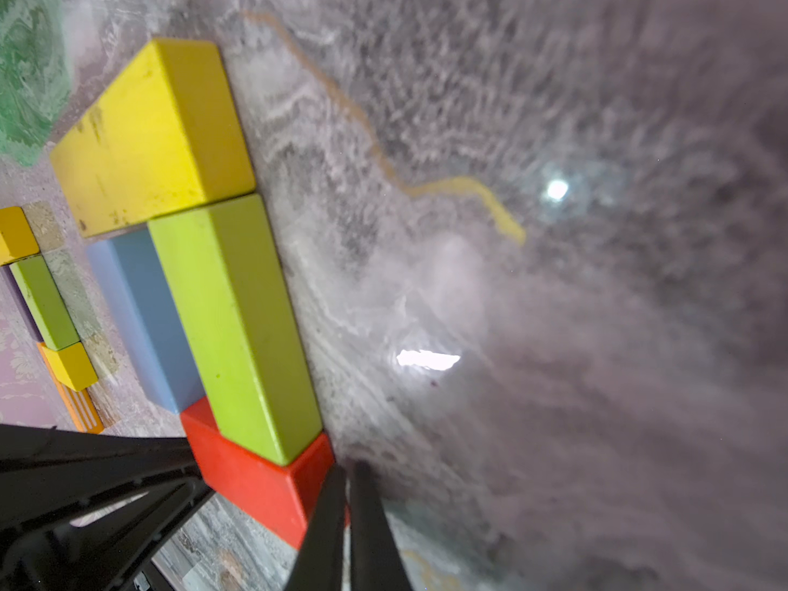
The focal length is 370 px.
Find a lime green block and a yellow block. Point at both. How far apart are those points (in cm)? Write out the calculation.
Lime green block: at (215, 245), depth ≈ 7.5 cm
Yellow block: at (150, 157), depth ≈ 8.0 cm
Gap across the image ≈ 2.4 cm
Depth gap = 8.0 - 7.5 = 0.5 cm
Straight-line distance = √(gap across the image² + depth gap²) = √(2.4² + 0.5²) = 2.5 cm
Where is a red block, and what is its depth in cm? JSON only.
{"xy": [273, 491], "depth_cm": 9.7}
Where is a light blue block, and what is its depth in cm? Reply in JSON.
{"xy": [125, 263], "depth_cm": 11.7}
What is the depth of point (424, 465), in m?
0.080
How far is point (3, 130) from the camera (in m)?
0.204
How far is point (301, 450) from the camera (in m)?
0.092
